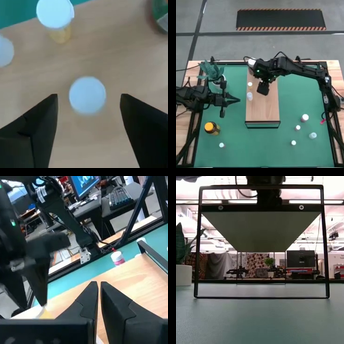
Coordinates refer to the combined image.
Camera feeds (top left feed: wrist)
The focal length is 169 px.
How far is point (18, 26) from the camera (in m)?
0.18
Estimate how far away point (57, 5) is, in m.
0.12
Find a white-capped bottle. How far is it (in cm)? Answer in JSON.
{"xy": [87, 94], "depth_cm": 11.3}
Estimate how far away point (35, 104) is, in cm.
17.6
